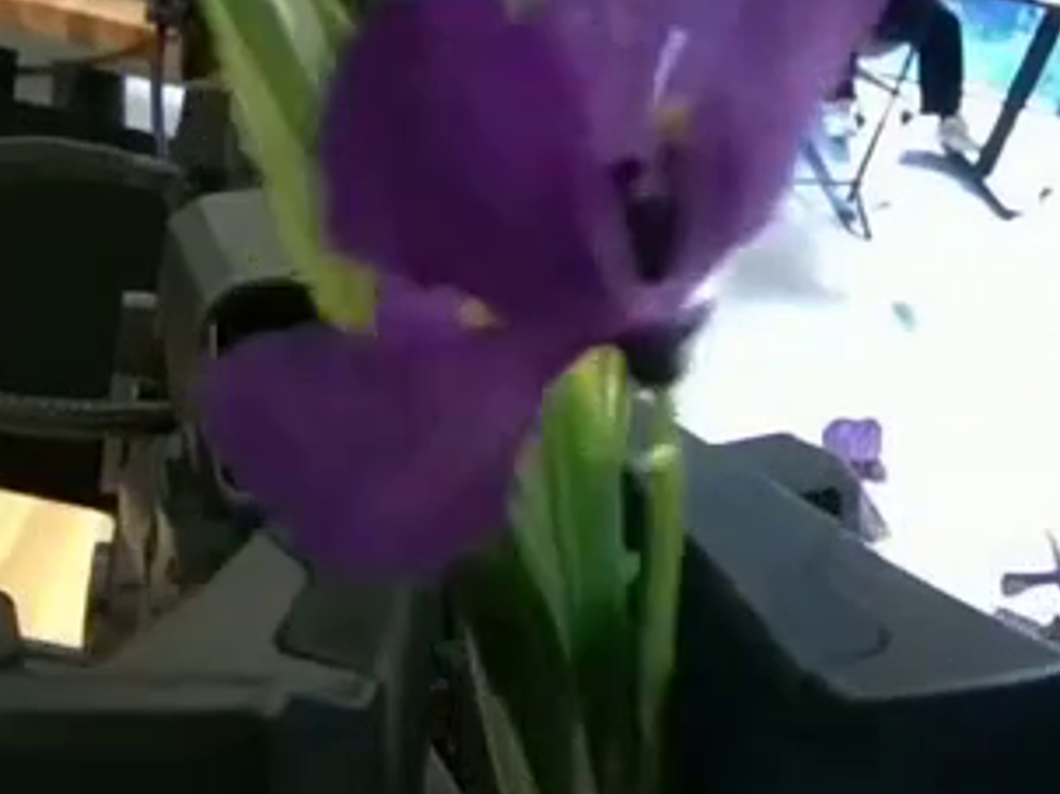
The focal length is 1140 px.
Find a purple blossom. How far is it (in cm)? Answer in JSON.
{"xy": [557, 127], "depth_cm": 6.7}
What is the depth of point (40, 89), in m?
1.460
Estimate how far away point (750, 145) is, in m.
0.068
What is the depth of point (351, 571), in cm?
6.8
